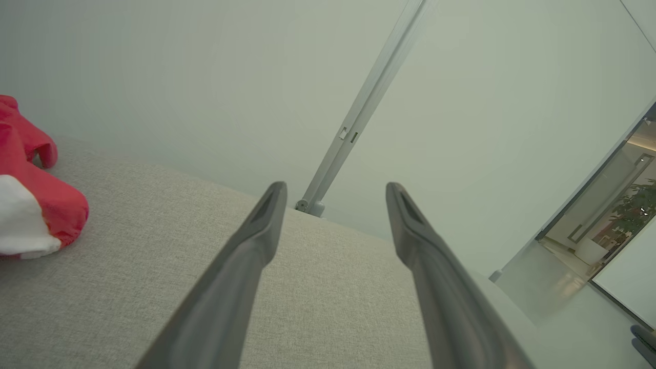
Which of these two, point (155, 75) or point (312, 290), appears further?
point (155, 75)

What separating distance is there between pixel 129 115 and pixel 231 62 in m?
0.286

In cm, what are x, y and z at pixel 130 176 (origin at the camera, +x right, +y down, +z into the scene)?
(-27.0, 0.0, 33.6)

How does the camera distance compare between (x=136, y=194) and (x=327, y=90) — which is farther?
(x=327, y=90)

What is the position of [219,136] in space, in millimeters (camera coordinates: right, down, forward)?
(-287, -108, 663)

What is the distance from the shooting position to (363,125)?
0.732 metres

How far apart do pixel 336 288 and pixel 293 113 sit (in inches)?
18.84

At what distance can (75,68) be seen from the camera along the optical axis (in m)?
0.538

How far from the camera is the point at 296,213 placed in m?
0.470

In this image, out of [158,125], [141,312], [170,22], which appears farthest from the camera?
[158,125]

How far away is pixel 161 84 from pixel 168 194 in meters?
0.393

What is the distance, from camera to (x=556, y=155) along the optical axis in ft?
2.947

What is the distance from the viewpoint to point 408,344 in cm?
30.5

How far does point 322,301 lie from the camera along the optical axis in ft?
0.985

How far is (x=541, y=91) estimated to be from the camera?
2.547 ft

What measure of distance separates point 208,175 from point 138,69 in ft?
0.975

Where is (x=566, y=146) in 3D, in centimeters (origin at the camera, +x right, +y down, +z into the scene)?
(87.1, -11.0, 88.6)

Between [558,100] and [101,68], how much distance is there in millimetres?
1304

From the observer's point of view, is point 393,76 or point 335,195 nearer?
point 393,76

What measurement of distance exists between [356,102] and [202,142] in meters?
0.432

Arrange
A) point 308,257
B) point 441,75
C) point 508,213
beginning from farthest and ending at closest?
1. point 508,213
2. point 441,75
3. point 308,257

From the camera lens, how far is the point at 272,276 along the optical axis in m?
0.296

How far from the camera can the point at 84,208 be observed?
0.209 meters
